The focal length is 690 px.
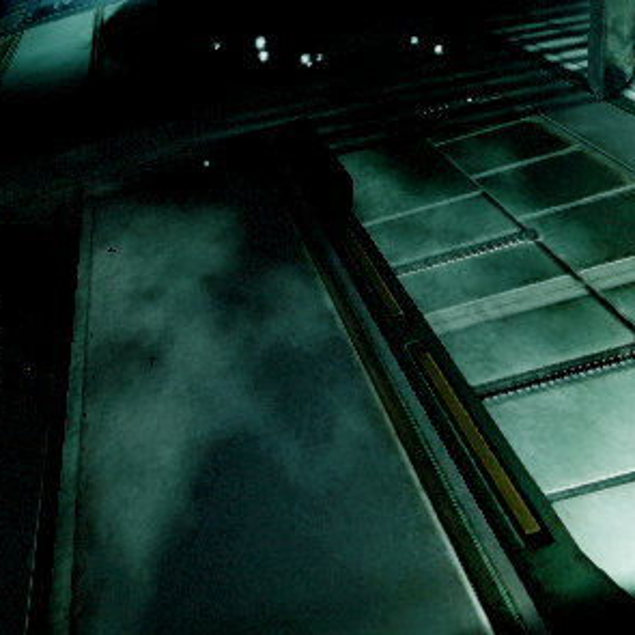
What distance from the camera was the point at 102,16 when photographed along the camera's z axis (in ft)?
16.4

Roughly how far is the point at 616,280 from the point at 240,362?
2.69ft

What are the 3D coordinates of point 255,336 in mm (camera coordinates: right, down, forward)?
(-156, 43, 1620)

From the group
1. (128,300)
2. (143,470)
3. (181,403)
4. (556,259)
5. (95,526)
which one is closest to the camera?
(95,526)

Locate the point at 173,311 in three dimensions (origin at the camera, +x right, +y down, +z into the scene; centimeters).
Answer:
(-38, -2, 175)

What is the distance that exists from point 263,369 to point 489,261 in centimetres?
61

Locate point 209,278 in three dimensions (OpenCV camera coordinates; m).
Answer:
(-0.30, -0.11, 1.84)

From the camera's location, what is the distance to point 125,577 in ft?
3.83

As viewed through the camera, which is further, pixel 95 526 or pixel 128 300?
pixel 128 300

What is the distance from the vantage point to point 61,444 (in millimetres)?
1432

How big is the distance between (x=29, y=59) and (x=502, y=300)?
405cm

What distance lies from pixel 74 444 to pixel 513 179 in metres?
1.36

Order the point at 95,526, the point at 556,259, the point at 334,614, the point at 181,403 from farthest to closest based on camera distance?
the point at 556,259
the point at 181,403
the point at 95,526
the point at 334,614

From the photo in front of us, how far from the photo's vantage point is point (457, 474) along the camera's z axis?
4.11 ft

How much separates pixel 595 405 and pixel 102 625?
92 cm

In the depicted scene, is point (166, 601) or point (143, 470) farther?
point (143, 470)

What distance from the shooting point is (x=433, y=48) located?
2958 mm

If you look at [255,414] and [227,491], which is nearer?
[227,491]

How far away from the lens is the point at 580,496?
1.21 m

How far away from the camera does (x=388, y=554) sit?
115 centimetres

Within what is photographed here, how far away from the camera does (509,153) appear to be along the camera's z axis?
2122 mm

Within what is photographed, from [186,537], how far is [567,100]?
6.09 ft

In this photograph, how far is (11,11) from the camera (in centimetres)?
682
